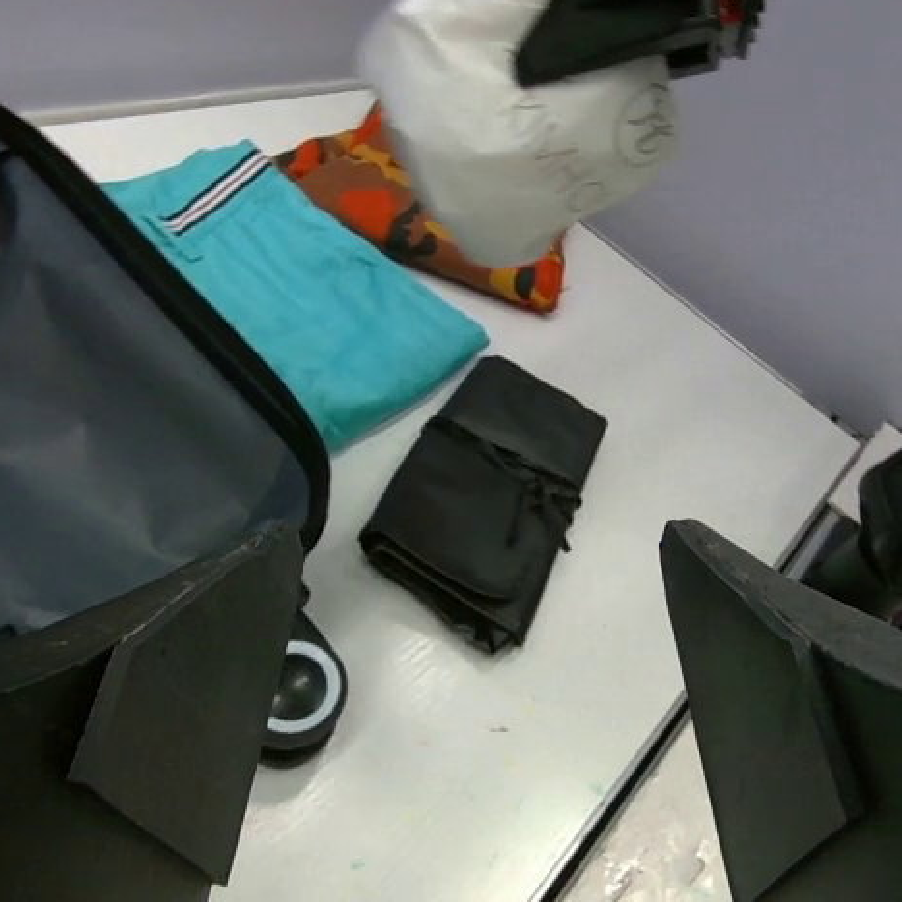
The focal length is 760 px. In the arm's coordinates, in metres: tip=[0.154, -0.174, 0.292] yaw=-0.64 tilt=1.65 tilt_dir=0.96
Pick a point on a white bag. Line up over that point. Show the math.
White bag: pixel (510, 163)
Going straight down, the gripper lands at: (284, 893)
Offset right in the picture ≈ 0.014 m
Offset up in the picture ≈ 0.210 m
Picture right, in the arm's axes = (cos(yaw), sin(yaw)) = (cos(-0.64), sin(-0.64)) = (0.802, -0.597)
Picture up, in the arm's axes = (-sin(yaw), cos(yaw)) = (0.597, 0.802)
Move = offset right × picture right + offset up × picture up = 0.014 × (0.802, -0.597) + 0.210 × (0.597, 0.802) = (0.137, 0.160) m
Goal = tip + move = (0.154, -0.174) + (0.137, 0.160) = (0.291, -0.014) m
Distance to move = √(0.137² + 0.160²) = 0.211 m
Lined up before the move (within 0.02 m)? 0.211 ≥ 0.02, so no
